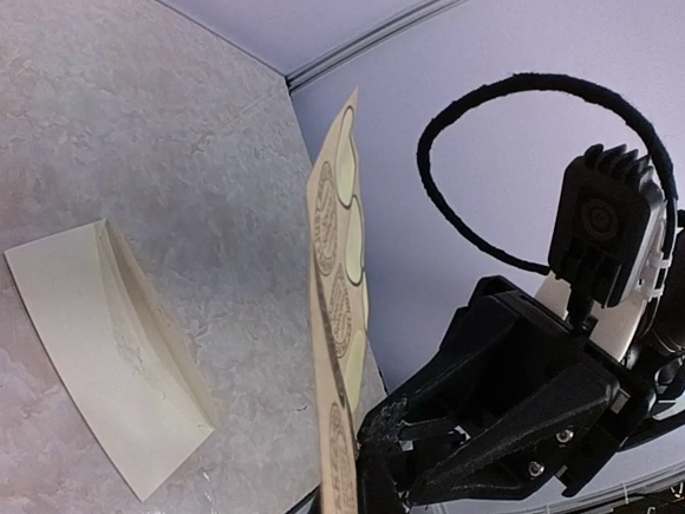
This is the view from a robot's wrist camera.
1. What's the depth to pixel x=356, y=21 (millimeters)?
about 757 mm
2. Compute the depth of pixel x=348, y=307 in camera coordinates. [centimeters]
about 10.6 cm
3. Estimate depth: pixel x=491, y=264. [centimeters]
about 71.0 cm
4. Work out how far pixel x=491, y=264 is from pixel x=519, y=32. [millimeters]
about 455 mm
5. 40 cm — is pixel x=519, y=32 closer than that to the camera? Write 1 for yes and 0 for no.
0
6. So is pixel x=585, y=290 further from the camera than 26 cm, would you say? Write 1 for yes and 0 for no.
0
